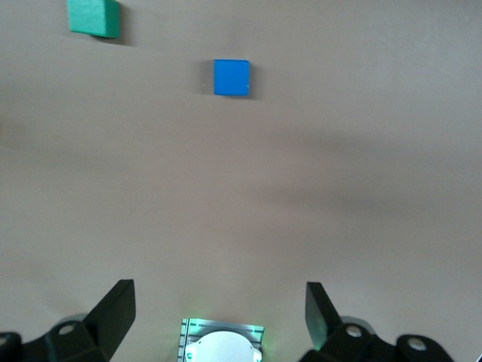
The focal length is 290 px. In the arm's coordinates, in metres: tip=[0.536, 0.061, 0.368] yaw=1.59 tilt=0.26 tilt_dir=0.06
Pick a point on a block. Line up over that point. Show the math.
Block: pixel (91, 16)
Spot straight below the gripper: (231, 137)
Gap right in the picture ≈ -0.185 m
Gap up in the picture ≈ 0.180 m
Picture right, in the arm's axes = (cos(yaw), sin(yaw)) = (cos(1.59), sin(1.59)) = (-0.019, 1.000)
Picture up, in the arm's axes = (-sin(yaw), cos(yaw)) = (-1.000, -0.019)
Move = gap right × picture right + gap up × picture up = -0.185 × (-0.019, 1.000) + 0.180 × (-1.000, -0.019) = (-0.176, -0.188) m
Goal = tip + move = (0.536, 0.061) + (-0.176, -0.188) = (0.360, -0.127) m
Length of the move = √((-0.176)² + (-0.188)²) = 0.258 m
Lined up already (within 0.02 m)? 0.258 ≥ 0.02, so no
